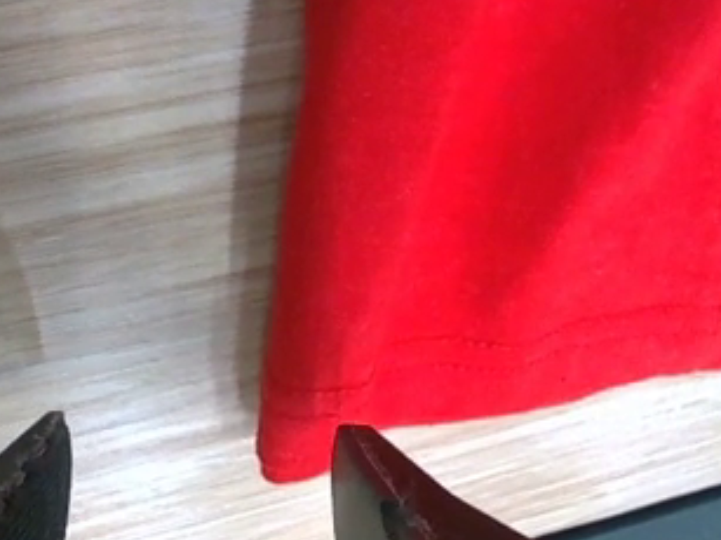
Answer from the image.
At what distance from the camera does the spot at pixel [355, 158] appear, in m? Roughly 0.142 m.
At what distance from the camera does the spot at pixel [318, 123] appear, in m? Roughly 0.139 m.
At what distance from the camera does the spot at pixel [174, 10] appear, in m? Roughly 0.127 m.
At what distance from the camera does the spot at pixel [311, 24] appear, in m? Roughly 0.134 m.
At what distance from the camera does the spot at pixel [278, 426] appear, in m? Roughly 0.169 m.
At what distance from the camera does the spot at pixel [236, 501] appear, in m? Roughly 0.187 m.
